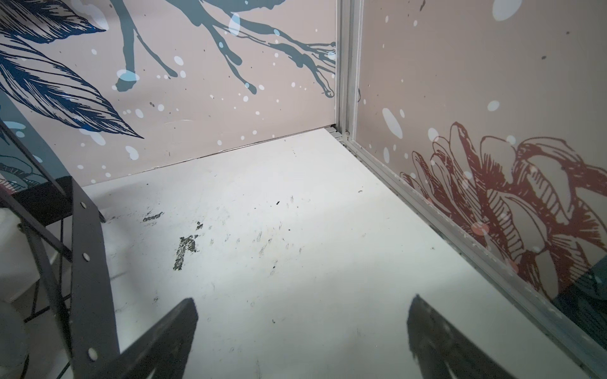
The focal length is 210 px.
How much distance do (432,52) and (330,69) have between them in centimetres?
23.0

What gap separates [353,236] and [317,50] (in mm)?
367

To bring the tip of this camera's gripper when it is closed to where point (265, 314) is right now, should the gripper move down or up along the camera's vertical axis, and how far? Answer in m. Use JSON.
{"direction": "down", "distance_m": 0.059}

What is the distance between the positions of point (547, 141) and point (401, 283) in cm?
17.9

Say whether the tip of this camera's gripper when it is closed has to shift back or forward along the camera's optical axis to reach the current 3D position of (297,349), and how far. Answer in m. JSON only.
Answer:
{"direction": "forward", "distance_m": 0.079}

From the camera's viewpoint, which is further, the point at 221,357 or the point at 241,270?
the point at 241,270

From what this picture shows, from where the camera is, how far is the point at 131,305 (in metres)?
0.212

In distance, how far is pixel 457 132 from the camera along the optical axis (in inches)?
10.71

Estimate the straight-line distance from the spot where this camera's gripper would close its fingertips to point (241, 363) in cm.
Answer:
12.0

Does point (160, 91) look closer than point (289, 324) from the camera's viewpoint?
No

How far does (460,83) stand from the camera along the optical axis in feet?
0.828

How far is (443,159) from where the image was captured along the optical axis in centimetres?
30.3

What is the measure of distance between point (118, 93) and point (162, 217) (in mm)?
242

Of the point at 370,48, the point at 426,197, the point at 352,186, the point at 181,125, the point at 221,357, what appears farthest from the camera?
the point at 181,125

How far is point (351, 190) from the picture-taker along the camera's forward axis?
31.6 cm

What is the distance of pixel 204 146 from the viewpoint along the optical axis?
0.462m

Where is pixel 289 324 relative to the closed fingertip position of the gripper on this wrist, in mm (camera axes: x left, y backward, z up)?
(11, -94, -63)

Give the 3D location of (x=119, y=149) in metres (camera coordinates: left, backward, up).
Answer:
(0.355, -0.415, 0.067)

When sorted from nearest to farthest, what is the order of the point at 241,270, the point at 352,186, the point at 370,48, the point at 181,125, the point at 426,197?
the point at 241,270, the point at 352,186, the point at 426,197, the point at 370,48, the point at 181,125

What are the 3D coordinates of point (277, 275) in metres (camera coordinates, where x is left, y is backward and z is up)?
(0.026, -0.224, -0.087)

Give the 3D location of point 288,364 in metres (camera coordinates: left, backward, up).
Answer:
(0.011, -0.166, -0.130)

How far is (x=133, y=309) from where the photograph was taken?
208mm

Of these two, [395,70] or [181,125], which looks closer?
[395,70]

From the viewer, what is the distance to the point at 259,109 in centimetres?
46.4

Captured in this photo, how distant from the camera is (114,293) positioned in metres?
0.223

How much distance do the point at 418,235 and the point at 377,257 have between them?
58mm

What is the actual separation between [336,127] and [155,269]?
44.4 cm
